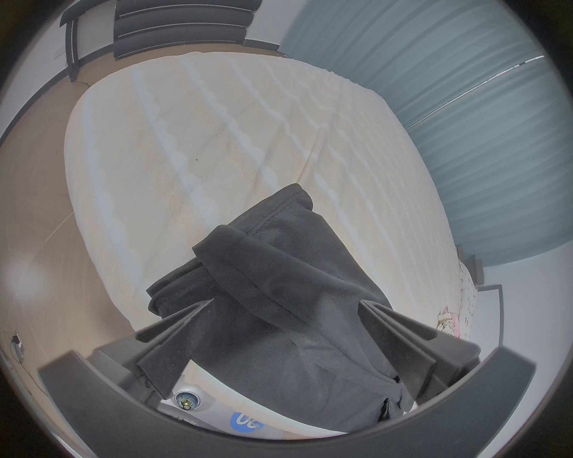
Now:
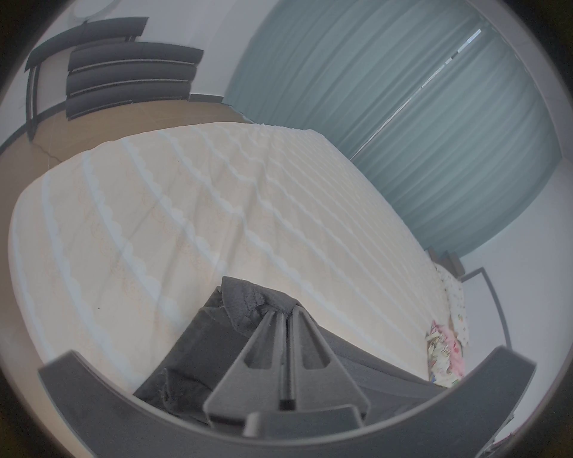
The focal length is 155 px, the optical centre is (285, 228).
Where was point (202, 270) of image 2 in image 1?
[296, 158]
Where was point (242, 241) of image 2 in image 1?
[326, 150]
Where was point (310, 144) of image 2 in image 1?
[372, 102]
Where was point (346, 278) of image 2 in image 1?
[396, 217]
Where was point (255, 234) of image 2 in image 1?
[335, 149]
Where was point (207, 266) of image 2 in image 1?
[301, 157]
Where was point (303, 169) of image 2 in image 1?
[368, 120]
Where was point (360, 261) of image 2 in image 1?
[406, 212]
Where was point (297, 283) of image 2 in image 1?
[363, 200]
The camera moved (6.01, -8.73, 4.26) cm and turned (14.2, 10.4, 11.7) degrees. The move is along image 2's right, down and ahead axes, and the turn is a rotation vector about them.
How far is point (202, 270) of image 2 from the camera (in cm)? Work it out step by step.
Match in image 1: (296, 158)
Lens distortion: too large to triangulate
Estimated depth ≈ 16.2 cm
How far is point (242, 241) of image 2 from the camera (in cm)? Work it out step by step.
Match in image 1: (326, 150)
Lens distortion: too large to triangulate
Estimated depth ≈ 21.1 cm
